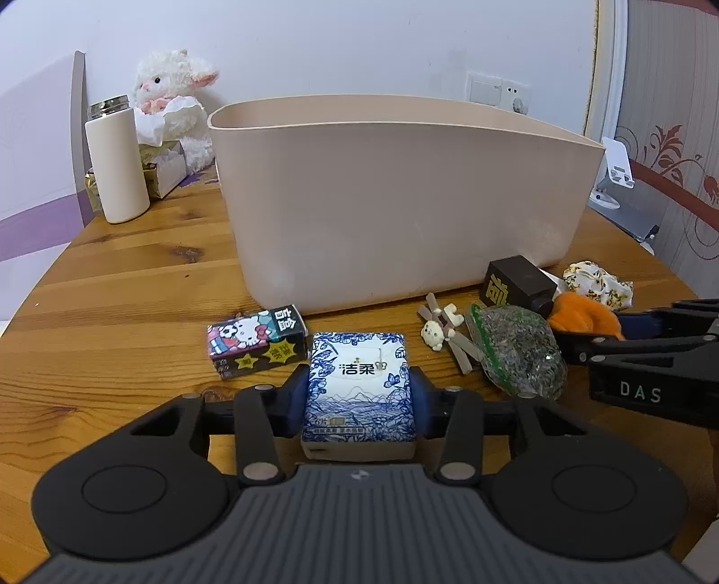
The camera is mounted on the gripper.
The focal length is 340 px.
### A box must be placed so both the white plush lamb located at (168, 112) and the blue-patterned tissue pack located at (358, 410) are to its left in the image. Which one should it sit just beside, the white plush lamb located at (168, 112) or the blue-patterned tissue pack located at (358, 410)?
The blue-patterned tissue pack.

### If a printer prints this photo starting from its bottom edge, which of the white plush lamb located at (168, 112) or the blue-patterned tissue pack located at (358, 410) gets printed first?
The blue-patterned tissue pack.

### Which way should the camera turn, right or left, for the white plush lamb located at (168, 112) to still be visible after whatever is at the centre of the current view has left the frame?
Left.

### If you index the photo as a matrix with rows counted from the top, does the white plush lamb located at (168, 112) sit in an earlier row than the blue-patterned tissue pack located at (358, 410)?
Yes.

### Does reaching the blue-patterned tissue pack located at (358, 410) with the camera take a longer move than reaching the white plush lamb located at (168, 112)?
No.

